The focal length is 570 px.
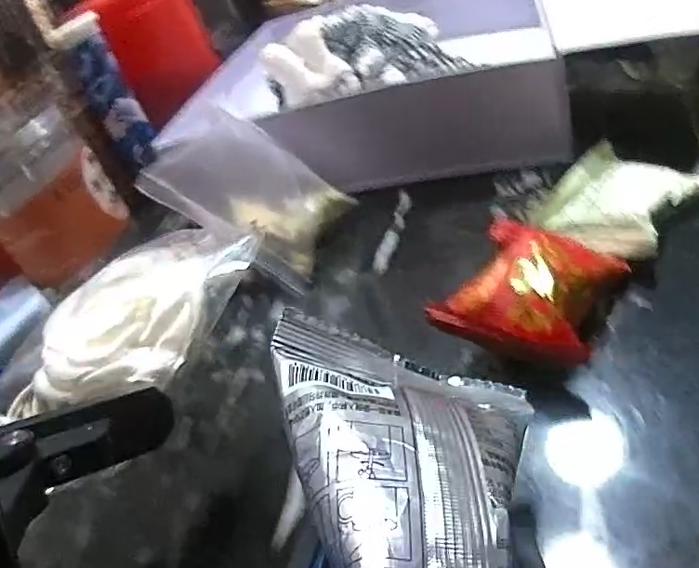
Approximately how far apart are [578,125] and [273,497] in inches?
9.78

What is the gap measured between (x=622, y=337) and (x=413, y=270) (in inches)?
3.74

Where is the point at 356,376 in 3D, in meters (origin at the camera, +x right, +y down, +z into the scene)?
(0.001, 0.019, 0.119)

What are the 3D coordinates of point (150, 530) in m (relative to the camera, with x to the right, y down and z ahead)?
(-0.077, 0.088, 0.190)

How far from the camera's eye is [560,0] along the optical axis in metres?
0.29

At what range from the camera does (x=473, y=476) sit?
102 mm

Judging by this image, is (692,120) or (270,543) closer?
(270,543)

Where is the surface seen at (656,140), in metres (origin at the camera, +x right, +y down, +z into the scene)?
(0.157, -0.082, 0.264)

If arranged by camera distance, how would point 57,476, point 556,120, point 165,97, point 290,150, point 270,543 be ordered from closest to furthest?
point 57,476
point 270,543
point 556,120
point 290,150
point 165,97

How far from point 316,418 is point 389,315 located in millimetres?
122

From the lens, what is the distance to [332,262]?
0.27 metres

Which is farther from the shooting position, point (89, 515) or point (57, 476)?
point (89, 515)

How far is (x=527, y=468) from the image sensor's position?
159mm

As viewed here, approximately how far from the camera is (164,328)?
0.524 ft

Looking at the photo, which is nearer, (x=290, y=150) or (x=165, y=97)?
(x=290, y=150)

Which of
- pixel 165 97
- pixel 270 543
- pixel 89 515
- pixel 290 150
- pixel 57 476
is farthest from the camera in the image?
pixel 165 97

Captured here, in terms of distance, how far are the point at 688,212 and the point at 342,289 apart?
15.7cm

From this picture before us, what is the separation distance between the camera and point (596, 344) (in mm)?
184

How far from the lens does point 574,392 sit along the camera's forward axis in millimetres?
173

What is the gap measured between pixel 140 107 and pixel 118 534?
0.999ft

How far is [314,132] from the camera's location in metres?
0.29

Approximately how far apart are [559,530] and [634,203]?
0.14m

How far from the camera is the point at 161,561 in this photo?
17.9cm
